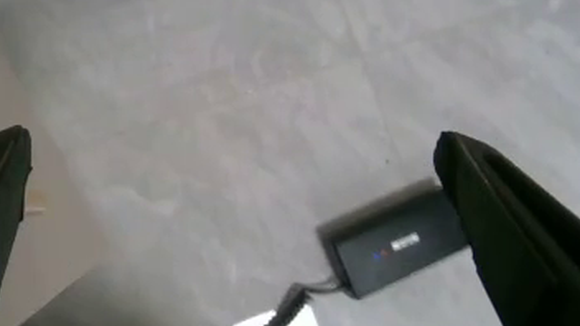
What's the distance between point 107,58 and point 299,124?
(A) 48.5 cm (B) 30.7 cm (C) 19.5 cm
Answer:
B
What distance separates point 165,300 from the camera?
(A) 75.8 cm (B) 145.0 cm
Answer:
A
Estimate depth: point 345,223.
(A) 148.8 cm (B) 83.2 cm (C) 46.5 cm (D) 266.1 cm
Answer:
B
